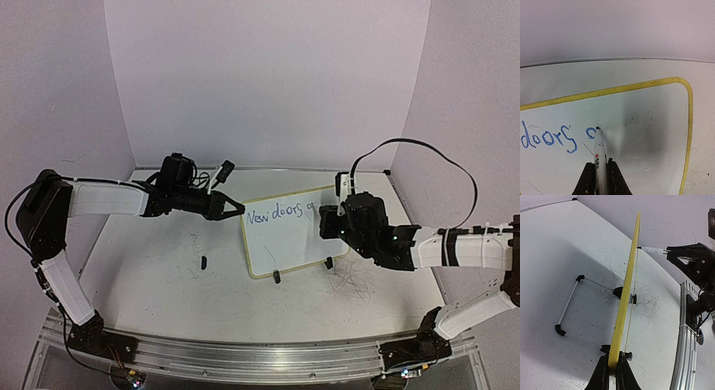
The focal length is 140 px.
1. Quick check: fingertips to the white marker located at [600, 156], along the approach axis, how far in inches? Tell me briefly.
Roughly 0.3 inches ahead of the tips.
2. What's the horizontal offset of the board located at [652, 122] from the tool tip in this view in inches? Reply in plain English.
2.0 inches right to line up with the board located at [652, 122].
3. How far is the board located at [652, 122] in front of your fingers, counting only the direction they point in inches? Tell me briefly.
About 2.0 inches along the axis.
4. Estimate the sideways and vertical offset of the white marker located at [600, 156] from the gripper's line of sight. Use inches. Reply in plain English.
Needs 0.1 inches left and 0.2 inches up to point at the white marker located at [600, 156].
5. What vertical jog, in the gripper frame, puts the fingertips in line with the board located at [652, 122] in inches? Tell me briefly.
A correction of 0.2 inches up.
